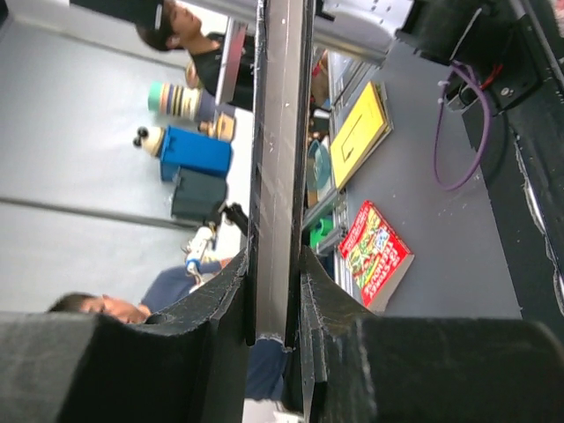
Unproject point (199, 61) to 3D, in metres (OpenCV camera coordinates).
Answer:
(-0.379, -0.630, 1.461)

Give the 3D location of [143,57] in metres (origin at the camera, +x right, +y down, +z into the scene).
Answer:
(-1.327, -1.383, 3.124)

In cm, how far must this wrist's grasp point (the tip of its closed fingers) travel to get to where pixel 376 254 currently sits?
54.0

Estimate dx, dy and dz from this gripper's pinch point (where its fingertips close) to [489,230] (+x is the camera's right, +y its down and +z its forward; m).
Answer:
(0.266, 0.009, 0.298)

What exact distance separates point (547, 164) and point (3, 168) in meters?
3.060

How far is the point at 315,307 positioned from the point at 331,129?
1003 millimetres

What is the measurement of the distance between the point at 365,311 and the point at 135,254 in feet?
8.816

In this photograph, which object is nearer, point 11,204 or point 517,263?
point 517,263

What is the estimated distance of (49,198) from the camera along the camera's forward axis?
7.946 feet

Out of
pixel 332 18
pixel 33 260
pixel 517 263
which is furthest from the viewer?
pixel 33 260

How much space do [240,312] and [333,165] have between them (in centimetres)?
85.0

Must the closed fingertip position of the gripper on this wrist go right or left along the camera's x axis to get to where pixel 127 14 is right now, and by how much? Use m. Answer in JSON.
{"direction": "left", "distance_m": 0.401}

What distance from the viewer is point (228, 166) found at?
2623 millimetres

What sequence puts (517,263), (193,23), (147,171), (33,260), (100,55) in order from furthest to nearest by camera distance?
1. (100,55)
2. (147,171)
3. (33,260)
4. (193,23)
5. (517,263)

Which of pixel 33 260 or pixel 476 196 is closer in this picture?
pixel 476 196

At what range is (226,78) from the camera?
0.977m

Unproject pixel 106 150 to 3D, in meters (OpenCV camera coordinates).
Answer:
(-1.418, -0.461, 2.666)

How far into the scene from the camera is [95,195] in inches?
99.48

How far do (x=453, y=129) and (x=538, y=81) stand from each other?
0.142 metres

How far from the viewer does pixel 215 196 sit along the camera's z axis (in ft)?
8.305

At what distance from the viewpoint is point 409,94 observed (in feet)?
2.229

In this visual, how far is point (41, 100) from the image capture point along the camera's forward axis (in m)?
2.658

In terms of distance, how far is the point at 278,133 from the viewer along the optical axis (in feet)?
0.366

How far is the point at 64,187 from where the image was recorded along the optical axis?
2.479 meters

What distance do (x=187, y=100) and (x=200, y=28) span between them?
4.890 feet

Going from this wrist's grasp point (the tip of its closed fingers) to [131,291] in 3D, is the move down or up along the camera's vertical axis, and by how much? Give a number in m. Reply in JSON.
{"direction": "down", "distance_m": 0.552}

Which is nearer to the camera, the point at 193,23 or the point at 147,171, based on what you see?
the point at 193,23
